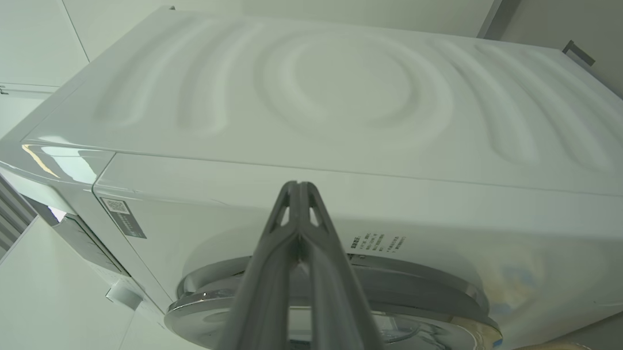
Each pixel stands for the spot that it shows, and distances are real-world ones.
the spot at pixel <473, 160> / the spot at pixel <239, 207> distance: 24.0 cm.
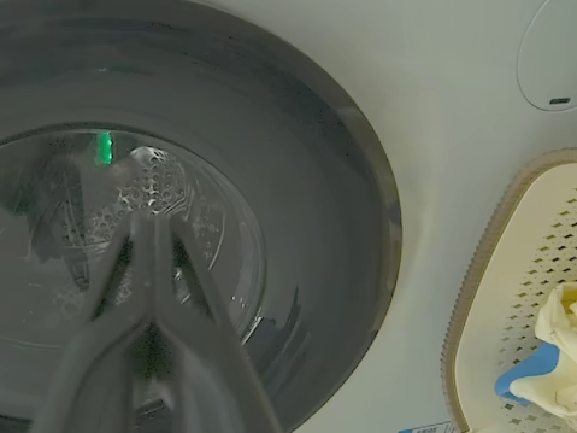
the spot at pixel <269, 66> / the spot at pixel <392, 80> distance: 11.3 cm.
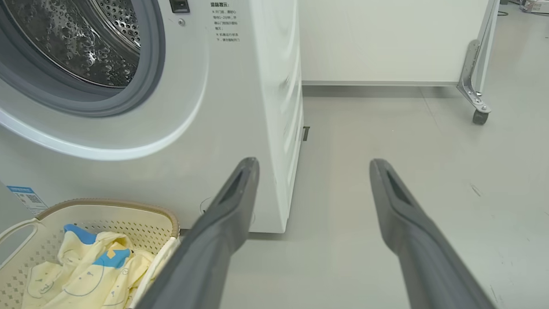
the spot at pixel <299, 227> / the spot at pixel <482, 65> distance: 80.9 cm.
